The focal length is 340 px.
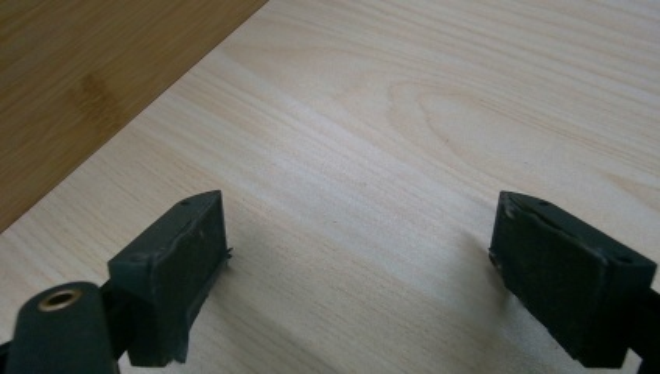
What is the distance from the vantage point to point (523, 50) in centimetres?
14.5

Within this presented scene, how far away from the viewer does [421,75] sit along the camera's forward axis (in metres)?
0.139

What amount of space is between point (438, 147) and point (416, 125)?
12mm

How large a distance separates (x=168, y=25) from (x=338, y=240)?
9.9cm

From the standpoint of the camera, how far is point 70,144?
4.38 inches

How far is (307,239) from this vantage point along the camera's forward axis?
0.343ft

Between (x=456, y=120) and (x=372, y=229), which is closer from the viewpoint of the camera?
(x=372, y=229)

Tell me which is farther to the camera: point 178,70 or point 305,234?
point 178,70

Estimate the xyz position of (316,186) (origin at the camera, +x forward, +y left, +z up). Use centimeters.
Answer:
(11.4, 0.4, 0.0)

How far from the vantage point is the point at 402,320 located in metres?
0.092

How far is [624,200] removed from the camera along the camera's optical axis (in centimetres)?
10.8

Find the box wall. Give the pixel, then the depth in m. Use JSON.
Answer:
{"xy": [94, 70], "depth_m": 0.107}

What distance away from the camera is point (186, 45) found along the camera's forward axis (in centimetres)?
13.4

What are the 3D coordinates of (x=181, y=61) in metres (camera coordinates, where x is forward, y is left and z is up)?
(0.135, 0.059, 0.050)

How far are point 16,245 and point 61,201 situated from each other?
1.7 centimetres

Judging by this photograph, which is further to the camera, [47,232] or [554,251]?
[47,232]

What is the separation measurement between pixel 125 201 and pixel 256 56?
7.8 cm

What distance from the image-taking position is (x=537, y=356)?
0.087 meters
